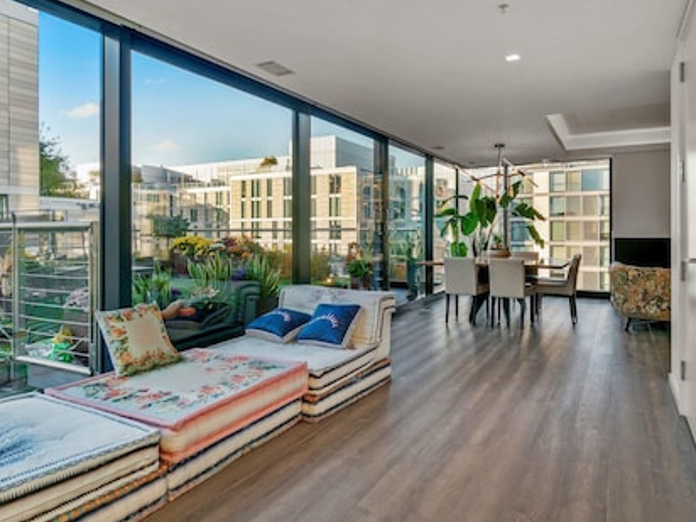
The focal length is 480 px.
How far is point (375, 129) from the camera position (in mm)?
6010

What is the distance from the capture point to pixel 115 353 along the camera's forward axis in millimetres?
2943

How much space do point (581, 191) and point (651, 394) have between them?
5.51 m

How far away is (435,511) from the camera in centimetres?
209

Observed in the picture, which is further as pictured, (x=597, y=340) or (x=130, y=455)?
(x=597, y=340)

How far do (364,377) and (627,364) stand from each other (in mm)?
2428

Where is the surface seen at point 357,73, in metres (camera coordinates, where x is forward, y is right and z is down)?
(3.86, 0.09, -1.55)

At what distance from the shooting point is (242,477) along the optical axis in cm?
246

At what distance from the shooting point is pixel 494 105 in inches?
185

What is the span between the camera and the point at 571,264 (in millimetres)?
5929

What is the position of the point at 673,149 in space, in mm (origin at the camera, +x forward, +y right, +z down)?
(3163, 2312, -792)

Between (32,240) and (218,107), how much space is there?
67.4 inches

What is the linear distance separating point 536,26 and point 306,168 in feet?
8.77

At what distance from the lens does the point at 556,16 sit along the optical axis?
270 centimetres

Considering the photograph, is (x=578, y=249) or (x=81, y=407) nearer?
(x=81, y=407)

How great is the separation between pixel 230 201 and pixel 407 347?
2.28 m

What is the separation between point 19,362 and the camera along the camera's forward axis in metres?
2.99

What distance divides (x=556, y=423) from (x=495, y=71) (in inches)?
105

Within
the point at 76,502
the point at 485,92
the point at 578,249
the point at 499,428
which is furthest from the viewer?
the point at 578,249

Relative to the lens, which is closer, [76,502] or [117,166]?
[76,502]

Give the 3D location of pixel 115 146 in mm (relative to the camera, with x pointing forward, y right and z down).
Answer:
(3207, -1484, -751)

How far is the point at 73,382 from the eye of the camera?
9.66 feet

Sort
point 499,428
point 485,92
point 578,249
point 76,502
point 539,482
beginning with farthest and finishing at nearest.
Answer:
point 578,249 > point 485,92 > point 499,428 > point 539,482 > point 76,502
